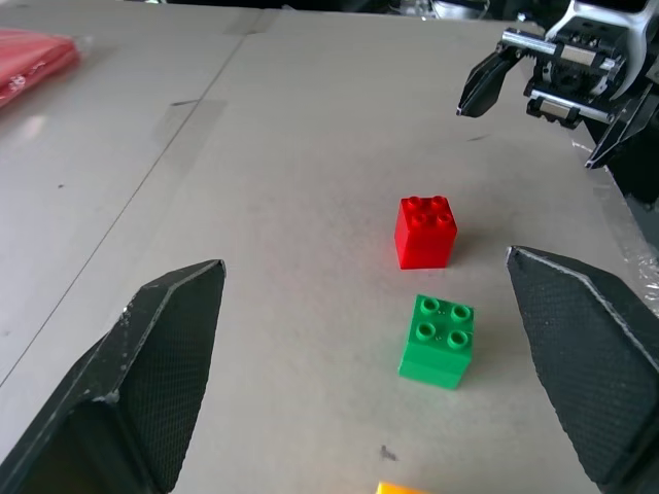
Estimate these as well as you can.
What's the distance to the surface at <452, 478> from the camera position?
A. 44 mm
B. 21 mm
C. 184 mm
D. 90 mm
C

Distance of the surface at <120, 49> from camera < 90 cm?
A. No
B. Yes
B

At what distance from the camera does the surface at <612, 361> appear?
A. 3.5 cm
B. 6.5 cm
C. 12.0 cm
B

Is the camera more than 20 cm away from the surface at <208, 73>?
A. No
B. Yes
B

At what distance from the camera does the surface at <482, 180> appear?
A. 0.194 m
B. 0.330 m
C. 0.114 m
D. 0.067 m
B

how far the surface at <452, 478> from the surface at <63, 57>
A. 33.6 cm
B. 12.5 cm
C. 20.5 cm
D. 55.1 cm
D

